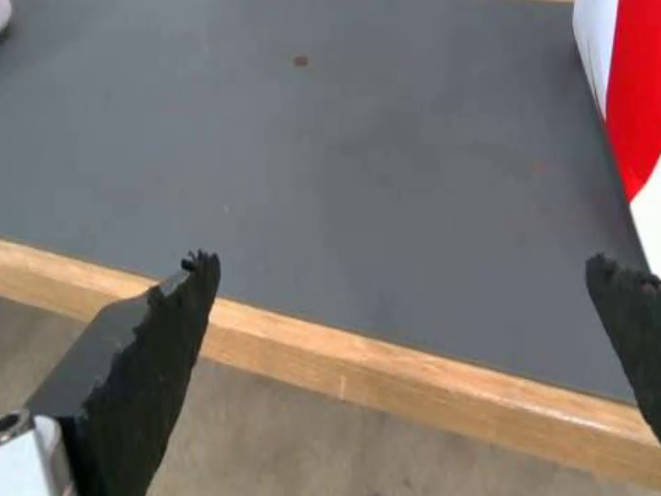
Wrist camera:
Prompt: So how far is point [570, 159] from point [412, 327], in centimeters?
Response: ~15.4 cm

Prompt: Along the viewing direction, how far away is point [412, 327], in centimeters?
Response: ~21.7 cm

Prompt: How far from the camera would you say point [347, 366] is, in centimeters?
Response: ~21.2 cm

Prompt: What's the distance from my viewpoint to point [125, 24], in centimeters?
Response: ~44.2 cm

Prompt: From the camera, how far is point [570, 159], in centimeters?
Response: ~28.5 cm

